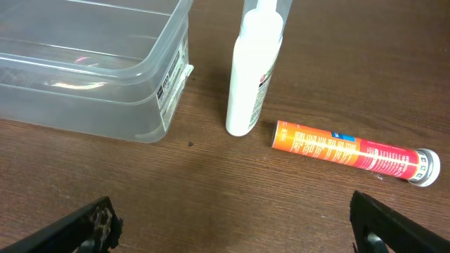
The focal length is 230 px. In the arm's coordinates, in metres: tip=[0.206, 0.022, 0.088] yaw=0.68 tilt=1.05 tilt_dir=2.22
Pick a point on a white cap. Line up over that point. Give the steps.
White cap: at (432, 175)
Spot straight below the gripper: (215, 245)
Offset right in the picture: about 0.179 m
Offset up in the picture: about 0.050 m
Picture right, in the arm's axes = (cos(yaw), sin(yaw)) = (cos(0.68), sin(0.68)) = (0.778, 0.629)
Picture up, in the arm's axes = (-sin(yaw), cos(yaw)) = (-0.629, 0.778)
Move = offset right * picture right + offset up * picture up = 0.179 * (0.778, 0.629) + 0.050 * (-0.629, 0.778) = (0.108, 0.151) m
Goal = tip + move = (0.206, 0.022) + (0.108, 0.151) = (0.314, 0.173) m
Distance to move = sqrt(0.108^2 + 0.151^2) = 0.186 m
Already lined up (within 0.02 m)? 0.186 >= 0.02, so no
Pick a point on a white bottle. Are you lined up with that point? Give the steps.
White bottle: at (260, 39)
Spot straight below the gripper: (215, 245)
Offset right in the picture: about 0.024 m
Offset up in the picture: about 0.106 m
Picture right, in the arm's axes = (cos(yaw), sin(yaw)) = (cos(0.68), sin(0.68)) = (0.778, 0.629)
Picture up, in the arm's axes = (-sin(yaw), cos(yaw)) = (-0.629, 0.778)
Move = offset right * picture right + offset up * picture up = 0.024 * (0.778, 0.629) + 0.106 * (-0.629, 0.778) = (-0.048, 0.098) m
Goal = tip + move = (0.206, 0.022) + (-0.048, 0.098) = (0.158, 0.120) m
Distance to move = sqrt((-0.048)^2 + 0.098^2) = 0.109 m
Lined up (within 0.02 m)? 0.109 >= 0.02, so no
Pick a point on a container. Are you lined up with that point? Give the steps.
Container: at (410, 164)
Spot straight below the gripper: (215, 245)
Offset right in the picture: about 0.162 m
Offset up in the picture: about 0.058 m
Picture right, in the arm's axes = (cos(yaw), sin(yaw)) = (cos(0.68), sin(0.68)) = (0.778, 0.629)
Picture up, in the arm's axes = (-sin(yaw), cos(yaw)) = (-0.629, 0.778)
Move = offset right * picture right + offset up * picture up = 0.162 * (0.778, 0.629) + 0.058 * (-0.629, 0.778) = (0.090, 0.147) m
Goal = tip + move = (0.206, 0.022) + (0.090, 0.147) = (0.296, 0.169) m
Distance to move = sqrt(0.090^2 + 0.147^2) = 0.172 m
Lined up (within 0.02 m)? 0.172 >= 0.02, so no
